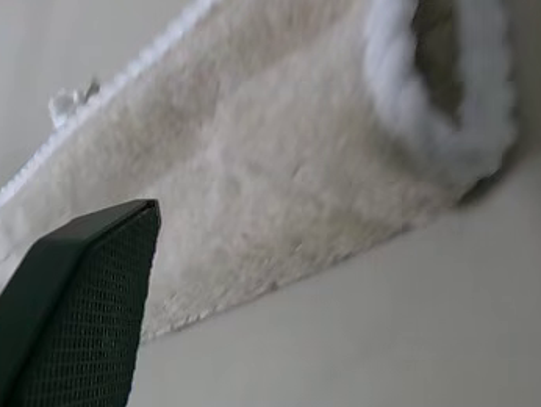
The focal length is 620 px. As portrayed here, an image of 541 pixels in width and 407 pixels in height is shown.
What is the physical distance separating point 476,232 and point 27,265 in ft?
0.290

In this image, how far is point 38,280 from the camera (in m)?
0.071

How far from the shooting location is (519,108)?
0.122 metres

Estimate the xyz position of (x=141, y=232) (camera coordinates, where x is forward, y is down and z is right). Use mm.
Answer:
(96, 4, -20)

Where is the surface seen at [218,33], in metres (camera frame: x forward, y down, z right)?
(0.177, -0.049, -0.015)

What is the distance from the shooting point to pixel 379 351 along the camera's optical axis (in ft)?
0.476

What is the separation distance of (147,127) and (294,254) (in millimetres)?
74

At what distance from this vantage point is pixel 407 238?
0.139 meters

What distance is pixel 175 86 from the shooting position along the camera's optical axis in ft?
0.633

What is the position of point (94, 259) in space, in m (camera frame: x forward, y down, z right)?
(0.076, 0.007, -0.021)

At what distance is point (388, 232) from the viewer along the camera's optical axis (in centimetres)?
14.2

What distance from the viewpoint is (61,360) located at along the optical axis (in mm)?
67

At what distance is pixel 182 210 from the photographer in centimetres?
19.9

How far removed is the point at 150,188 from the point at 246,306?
5.8 cm

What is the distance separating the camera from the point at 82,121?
0.776 ft
